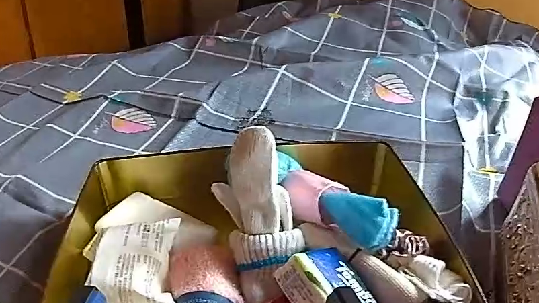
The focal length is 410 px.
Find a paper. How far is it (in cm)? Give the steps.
Location: (128, 271)
Edge pixels: (89, 274), (166, 274)
Size in pixels = 166 - 89 = 77 px
Real size: about 5.2 cm
Distance = focal length * real size / size in pixels = 410 * 5.2 / 77 = 27.7 cm
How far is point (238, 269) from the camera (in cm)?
27.7
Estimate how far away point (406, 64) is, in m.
0.556
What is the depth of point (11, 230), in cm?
37.5
